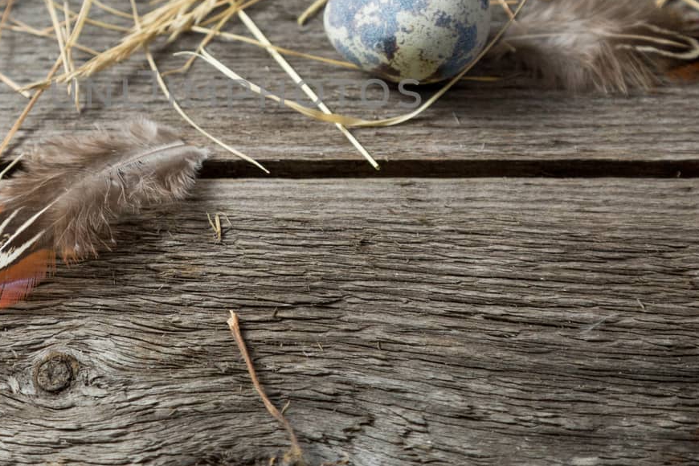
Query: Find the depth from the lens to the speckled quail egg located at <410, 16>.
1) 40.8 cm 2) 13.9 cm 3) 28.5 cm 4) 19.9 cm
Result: 4
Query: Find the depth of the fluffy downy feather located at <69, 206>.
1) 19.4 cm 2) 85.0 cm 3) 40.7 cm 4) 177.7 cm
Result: 1
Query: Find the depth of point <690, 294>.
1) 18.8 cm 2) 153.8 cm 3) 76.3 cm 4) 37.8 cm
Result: 1
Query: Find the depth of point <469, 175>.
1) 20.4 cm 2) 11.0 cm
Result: 1
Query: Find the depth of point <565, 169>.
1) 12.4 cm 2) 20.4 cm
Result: 2
